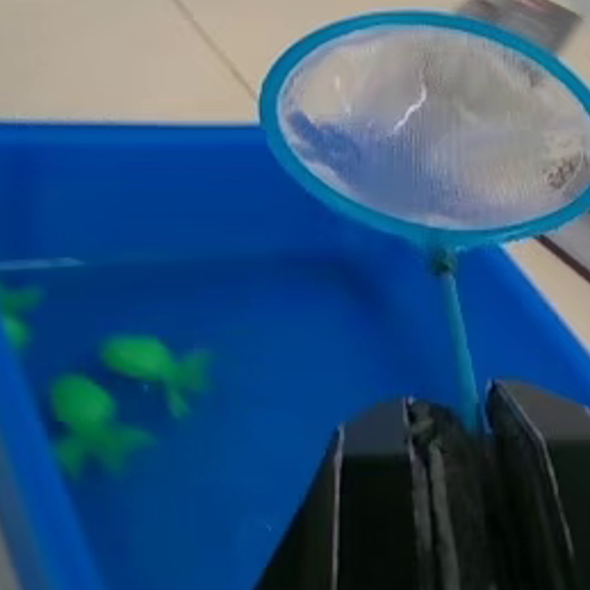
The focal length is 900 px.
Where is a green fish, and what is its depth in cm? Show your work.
Location: (80, 402)
Edge pixels: (51, 395), (122, 466)
Apparent size = √((122 − 51)² + (466 − 395)²) = 100 px
Physical size ≈ 3.3 cm
Depth = focal length × physical size ÷ apparent size = 900 × 3.3 ÷ 100 = 29.7 cm
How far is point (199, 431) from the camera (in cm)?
29.9
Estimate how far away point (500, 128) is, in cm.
17.9
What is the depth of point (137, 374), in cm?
30.3
